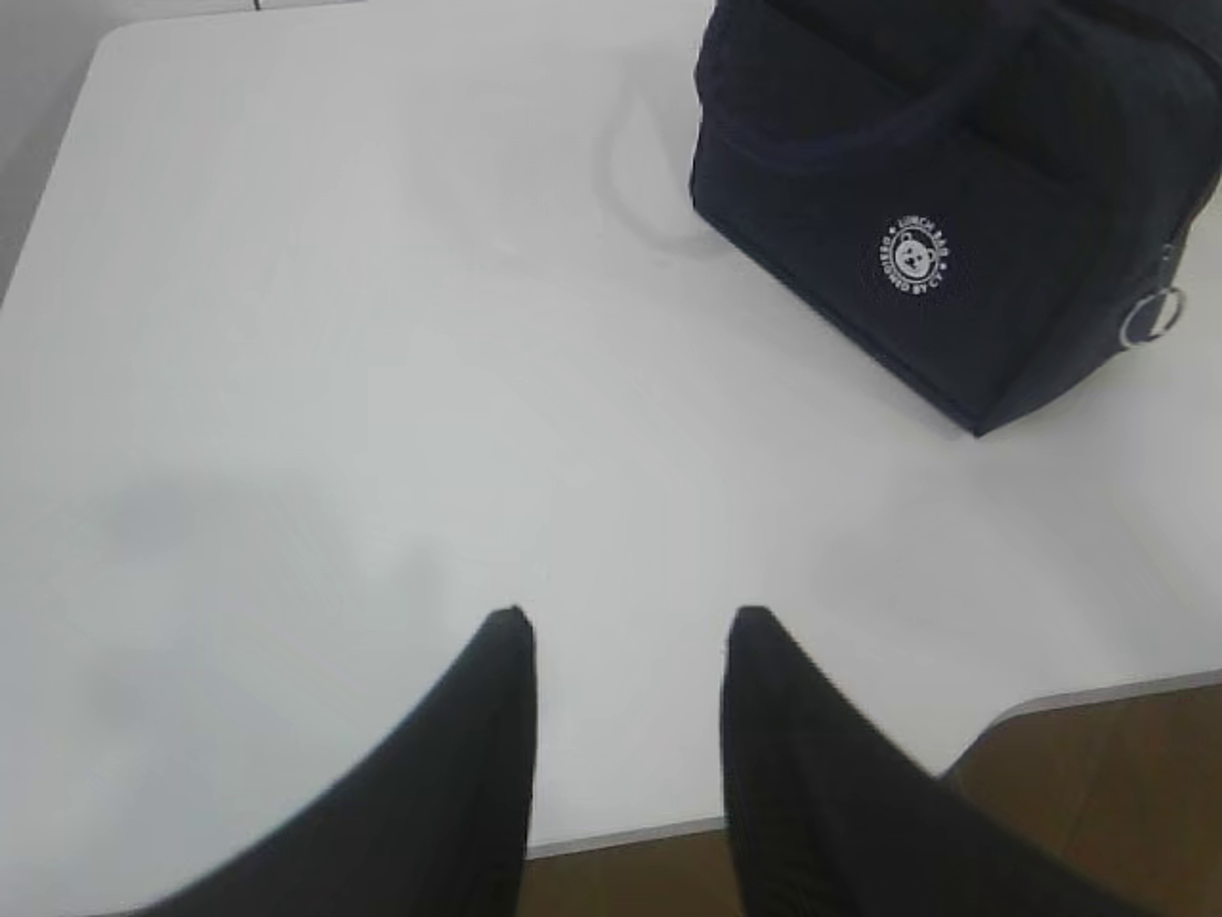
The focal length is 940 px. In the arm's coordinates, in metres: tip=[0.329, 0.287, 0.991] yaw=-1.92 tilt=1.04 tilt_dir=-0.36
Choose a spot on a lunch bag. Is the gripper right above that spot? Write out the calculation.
Lunch bag: pixel (955, 190)
Spot straight below the gripper: below the image
Error right in the image ≈ 0.138 m
Error up in the image ≈ 0.265 m
Image right, in the arm's axes = (cos(yaw), sin(yaw)) = (cos(-1.92), sin(-1.92)) = (-0.342, -0.940)
Image up, in the arm's axes = (-sin(yaw), cos(yaw)) = (0.940, -0.342)
Move = error right * image right + error up * image up = 0.138 * (-0.342, -0.940) + 0.265 * (0.940, -0.342) = (0.202, -0.220) m
New position = tip + move = (0.329, 0.287) + (0.202, -0.220) = (0.531, 0.067) m
Distance to move = sqrt(0.202^2 + (-0.220)^2) = 0.299 m
Lined up (within 0.02 m)? 0.299 >= 0.02, so no
